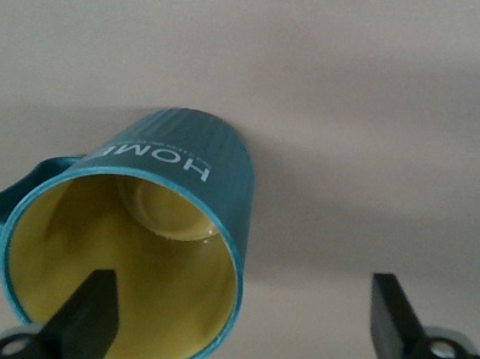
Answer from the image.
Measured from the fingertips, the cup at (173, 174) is 5cm away.
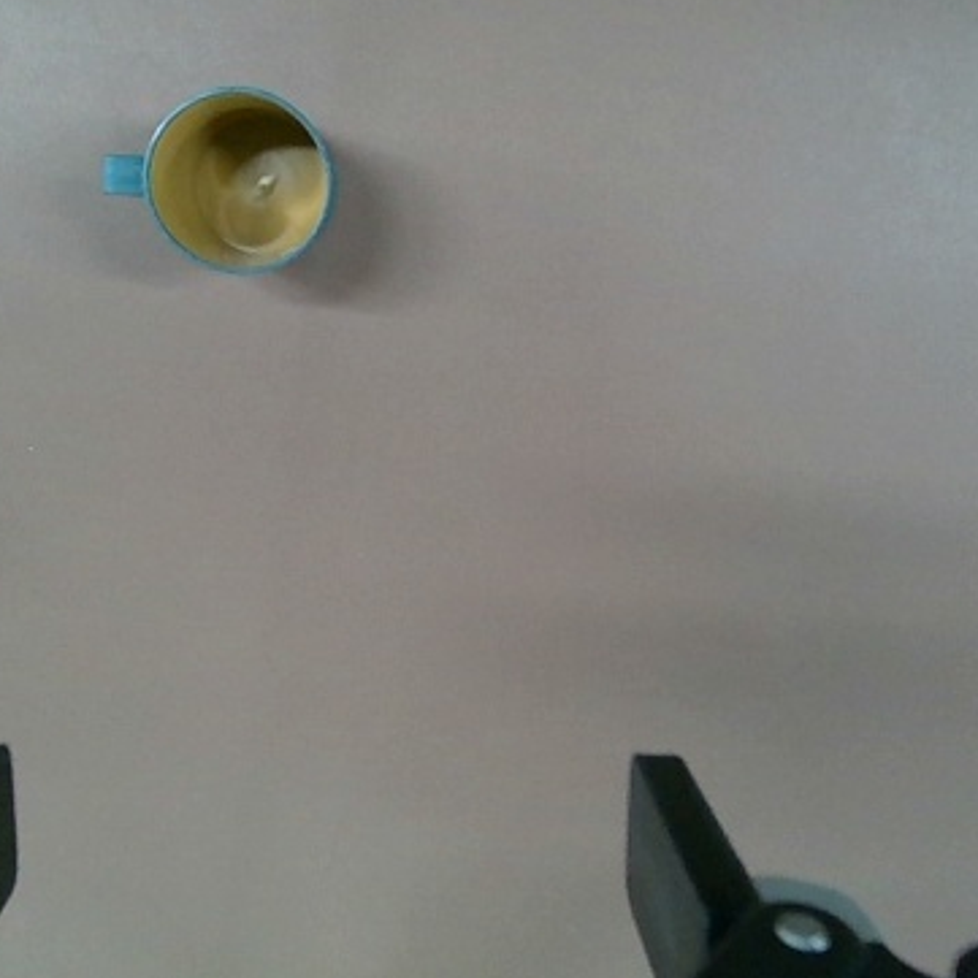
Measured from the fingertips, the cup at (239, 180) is 43cm away.
